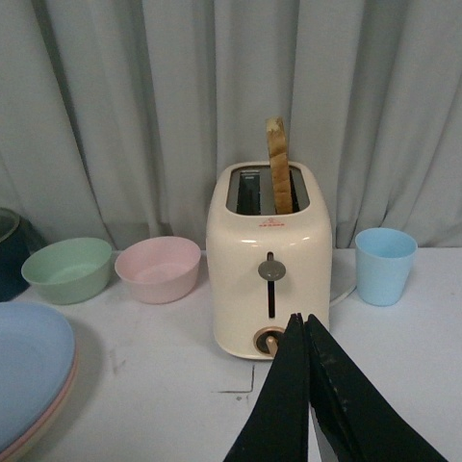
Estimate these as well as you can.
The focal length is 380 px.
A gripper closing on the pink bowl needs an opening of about 0.110 meters.
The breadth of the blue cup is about 0.065 meters.
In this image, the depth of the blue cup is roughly 0.512 meters.
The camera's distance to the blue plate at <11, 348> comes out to 0.434 meters.
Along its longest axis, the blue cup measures 0.101 meters.
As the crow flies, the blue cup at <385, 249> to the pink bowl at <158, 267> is 0.327 meters.
